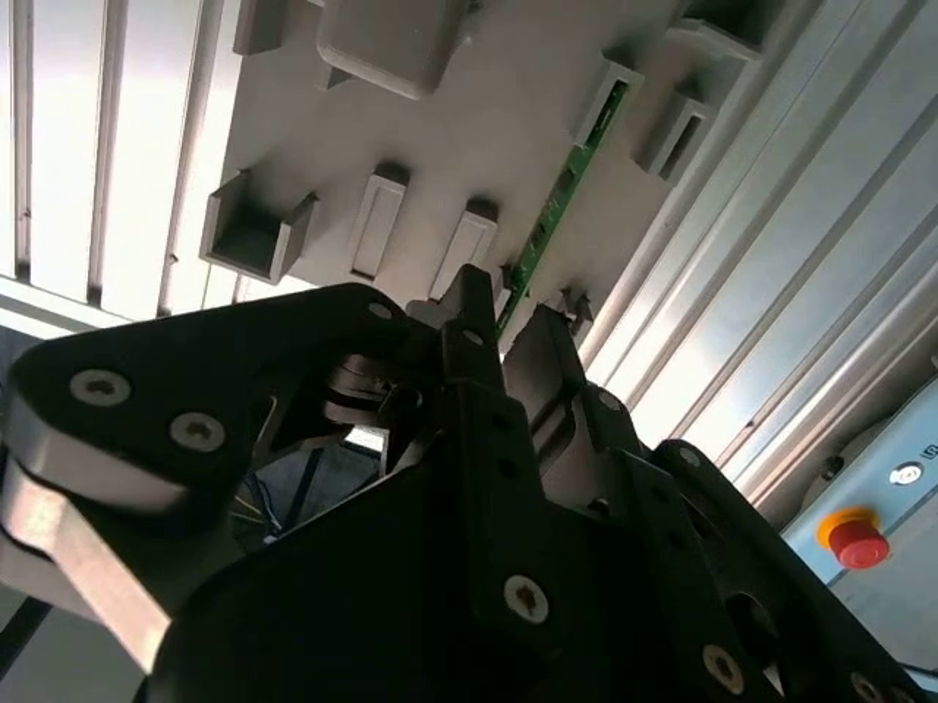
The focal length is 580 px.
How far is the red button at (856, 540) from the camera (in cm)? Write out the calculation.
True size ≈ 3.0 cm
Edge pixels: (847, 521), (870, 567)
Size in the image = √((870 - 847)² + (567 - 521)²) = 51 px
Distance = focal length · true size / size in the image = 580 · 3.0 / 51 = 34.1 cm
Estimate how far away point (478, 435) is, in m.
0.09
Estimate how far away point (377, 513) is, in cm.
7.7
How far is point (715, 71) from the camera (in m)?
0.25
